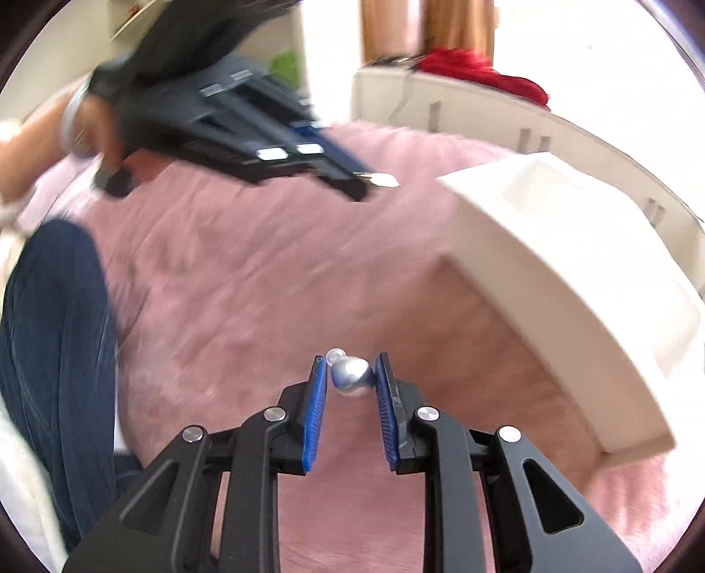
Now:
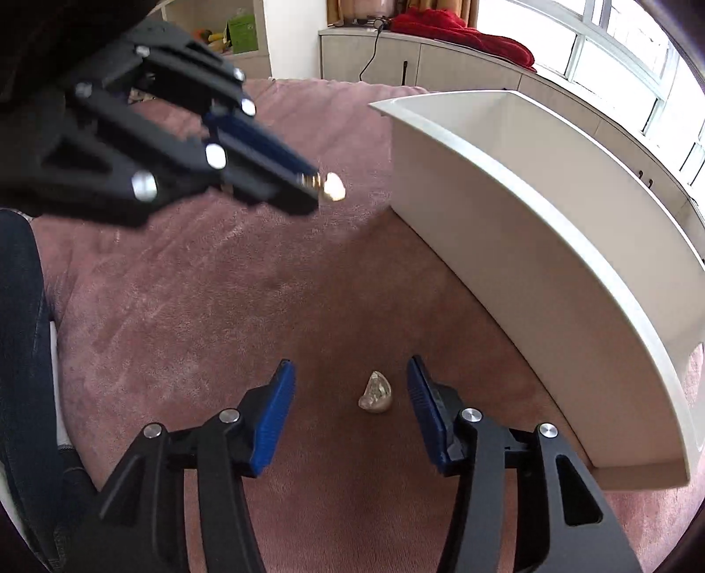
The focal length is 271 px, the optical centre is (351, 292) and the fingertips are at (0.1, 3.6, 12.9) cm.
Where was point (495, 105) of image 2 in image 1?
[527, 169]
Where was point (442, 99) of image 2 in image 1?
[488, 169]
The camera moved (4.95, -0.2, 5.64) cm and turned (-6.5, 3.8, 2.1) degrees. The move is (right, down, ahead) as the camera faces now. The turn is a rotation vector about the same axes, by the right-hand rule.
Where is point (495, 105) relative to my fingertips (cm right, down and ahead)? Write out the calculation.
In image 1: (527, 169)
Lens distortion: too large to triangulate
Depth by eye: about 18.4 cm
Right of the camera: about 13.7 cm
Down from the camera: about -17.8 cm
From the fingertips = (right, down, depth) - fingertips = (13.7, -17.8, 18.4) - (0.1, 3.6, 12.9) = (13.6, -21.4, 5.5) cm
Would closing now pinch that exact spot? no
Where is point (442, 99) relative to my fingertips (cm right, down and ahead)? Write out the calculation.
In image 1: (488, 169)
Lens distortion: too large to triangulate
Depth by eye: about 16.0 cm
Right of the camera: about 6.9 cm
Down from the camera: about -14.8 cm
From the fingertips = (right, down, depth) - fingertips = (6.9, -14.8, 16.0) - (0.1, 3.6, 12.9) = (6.8, -18.4, 3.1) cm
Would closing now pinch that exact spot? no
